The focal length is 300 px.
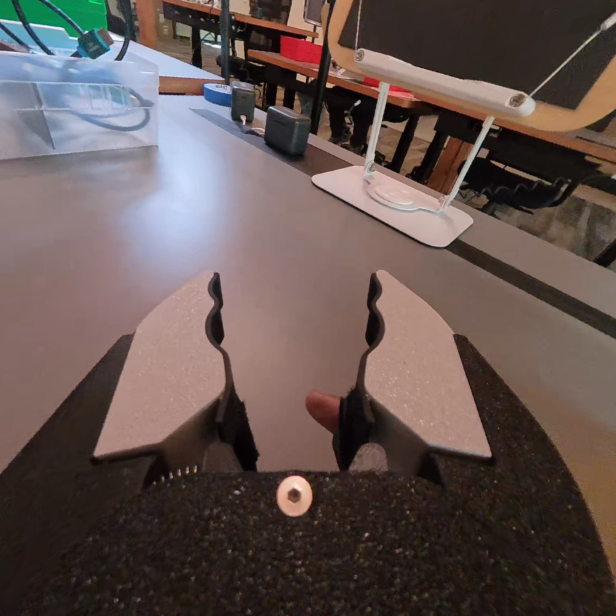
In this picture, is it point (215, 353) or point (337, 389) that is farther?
point (337, 389)

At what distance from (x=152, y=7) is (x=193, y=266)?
5.552m

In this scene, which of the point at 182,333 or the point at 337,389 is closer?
the point at 182,333

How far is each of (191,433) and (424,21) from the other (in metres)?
0.453

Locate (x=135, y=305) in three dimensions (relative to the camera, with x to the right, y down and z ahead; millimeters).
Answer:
(-128, -3, 218)

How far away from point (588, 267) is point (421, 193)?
25.6cm

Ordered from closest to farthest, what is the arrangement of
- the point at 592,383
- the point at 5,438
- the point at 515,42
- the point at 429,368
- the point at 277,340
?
the point at 429,368
the point at 5,438
the point at 277,340
the point at 592,383
the point at 515,42

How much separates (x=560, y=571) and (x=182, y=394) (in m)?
0.075

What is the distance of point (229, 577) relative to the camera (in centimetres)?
4.4

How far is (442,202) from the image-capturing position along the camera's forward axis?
0.437 m

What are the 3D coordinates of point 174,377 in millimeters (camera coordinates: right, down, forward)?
(-34, 17, 76)

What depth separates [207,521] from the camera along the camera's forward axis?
0.049 m

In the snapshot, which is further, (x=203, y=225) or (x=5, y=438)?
(x=203, y=225)

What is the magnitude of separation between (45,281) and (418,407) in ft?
0.875

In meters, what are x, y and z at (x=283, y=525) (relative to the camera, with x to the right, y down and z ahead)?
(-0.004, 0.034, 0.049)

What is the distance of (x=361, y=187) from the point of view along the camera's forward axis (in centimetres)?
46.4

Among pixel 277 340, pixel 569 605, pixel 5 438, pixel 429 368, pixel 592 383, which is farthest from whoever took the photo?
pixel 592 383

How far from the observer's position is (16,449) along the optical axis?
0.473 feet

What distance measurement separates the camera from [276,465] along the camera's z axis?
0.165 m

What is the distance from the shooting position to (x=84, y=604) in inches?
1.61

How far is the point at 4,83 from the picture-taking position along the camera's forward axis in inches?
10.79

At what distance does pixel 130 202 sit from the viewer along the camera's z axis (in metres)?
0.310

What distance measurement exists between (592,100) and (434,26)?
0.576 feet
